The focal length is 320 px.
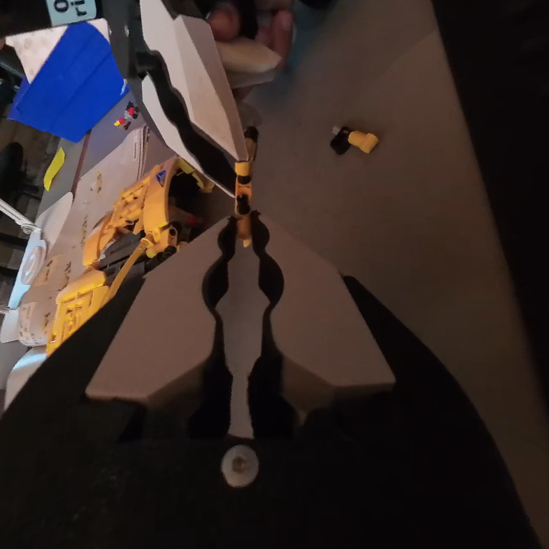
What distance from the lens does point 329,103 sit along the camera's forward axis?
0.657ft

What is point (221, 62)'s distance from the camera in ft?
0.43

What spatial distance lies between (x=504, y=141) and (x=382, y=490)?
0.438ft

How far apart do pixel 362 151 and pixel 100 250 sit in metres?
0.21

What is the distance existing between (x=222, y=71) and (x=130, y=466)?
5.34 inches

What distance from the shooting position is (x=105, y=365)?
6.8 cm

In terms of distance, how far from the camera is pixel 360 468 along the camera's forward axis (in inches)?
2.12

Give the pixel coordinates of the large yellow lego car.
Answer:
(132,228)

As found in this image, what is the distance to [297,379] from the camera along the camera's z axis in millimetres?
72

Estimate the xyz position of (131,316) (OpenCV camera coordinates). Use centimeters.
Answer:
(-3.8, 1.0, 8.0)

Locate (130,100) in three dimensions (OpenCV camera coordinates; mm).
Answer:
(-212, -255, 418)

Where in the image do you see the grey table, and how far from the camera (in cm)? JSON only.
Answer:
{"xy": [381, 236], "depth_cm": 16.1}

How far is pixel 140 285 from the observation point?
0.293ft

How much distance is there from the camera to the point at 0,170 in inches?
71.53

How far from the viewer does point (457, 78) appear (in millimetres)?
149

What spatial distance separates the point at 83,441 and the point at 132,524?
0.061 ft
